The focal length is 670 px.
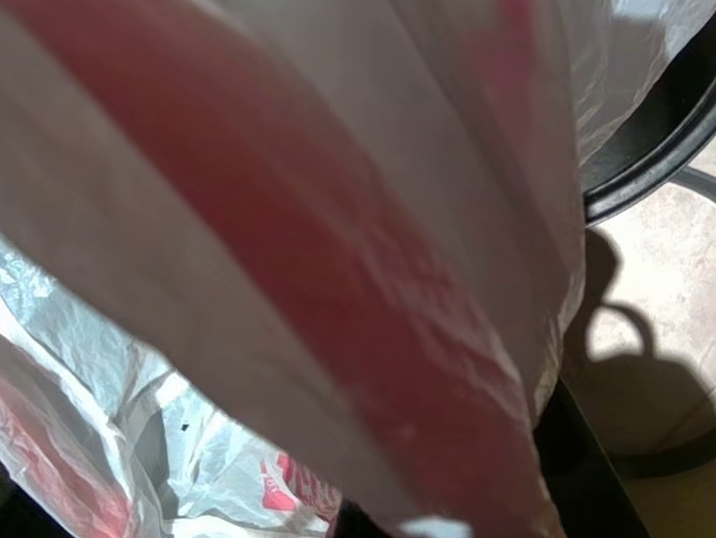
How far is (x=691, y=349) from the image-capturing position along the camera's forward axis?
0.52 m

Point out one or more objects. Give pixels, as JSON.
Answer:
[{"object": "bin", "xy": [704, 96]}]

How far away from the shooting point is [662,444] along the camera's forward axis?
21.01 inches

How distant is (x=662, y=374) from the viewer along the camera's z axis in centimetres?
52.8

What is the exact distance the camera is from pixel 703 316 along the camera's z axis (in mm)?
517

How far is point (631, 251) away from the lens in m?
0.52

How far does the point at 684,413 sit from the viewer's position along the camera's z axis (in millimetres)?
527

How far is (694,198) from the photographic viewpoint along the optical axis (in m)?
0.51
